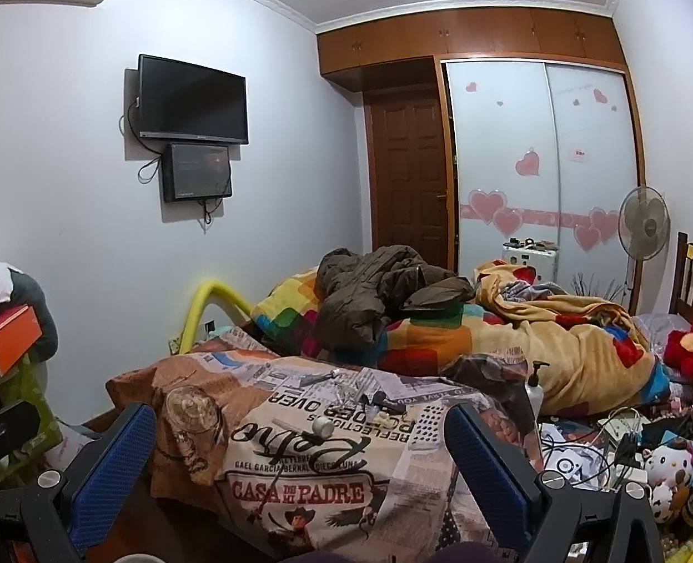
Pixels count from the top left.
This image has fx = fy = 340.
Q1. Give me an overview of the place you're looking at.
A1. You're looking at a cluttered bedroom with a bed piled with colorful blankets and a dark puffy garment. In front of it is a surface draped in a newspaper-print cloth with small items on top, and more clutter lies to the right. Behind are a wall-mounted screen, a wooden door and a wardrobe with white sliding doors decorated with pink hearts.

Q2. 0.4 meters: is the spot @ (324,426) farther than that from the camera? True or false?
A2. True

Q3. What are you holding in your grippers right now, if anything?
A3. Nothing; they're empty.

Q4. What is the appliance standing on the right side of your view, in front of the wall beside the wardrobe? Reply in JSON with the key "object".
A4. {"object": "fan"}

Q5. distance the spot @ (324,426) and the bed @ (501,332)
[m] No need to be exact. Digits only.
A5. 0.6

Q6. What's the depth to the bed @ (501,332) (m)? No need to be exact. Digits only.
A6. 0.9

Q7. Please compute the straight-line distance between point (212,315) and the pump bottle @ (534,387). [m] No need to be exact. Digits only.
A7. 1.6

